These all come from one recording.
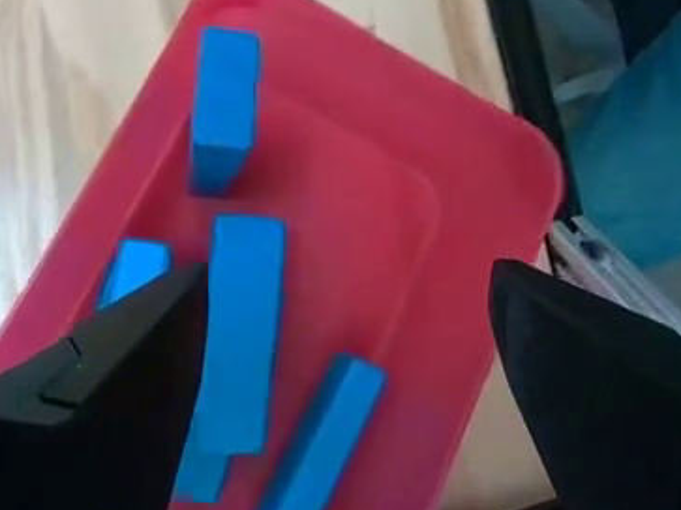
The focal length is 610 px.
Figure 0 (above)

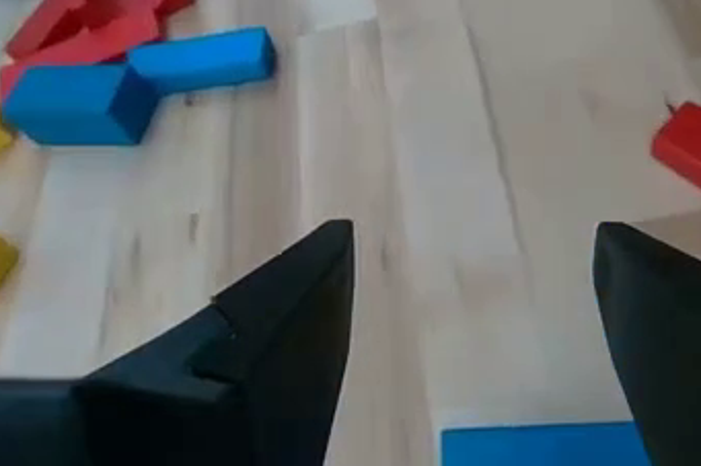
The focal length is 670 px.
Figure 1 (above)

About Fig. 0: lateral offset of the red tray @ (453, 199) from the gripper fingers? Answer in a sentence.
That's 0.054 m right.
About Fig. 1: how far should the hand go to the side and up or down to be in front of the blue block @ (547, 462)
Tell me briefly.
Approximately 0.029 m right and 0.107 m down.
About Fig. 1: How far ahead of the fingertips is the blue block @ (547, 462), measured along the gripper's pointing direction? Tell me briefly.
Around 0.059 m forward.
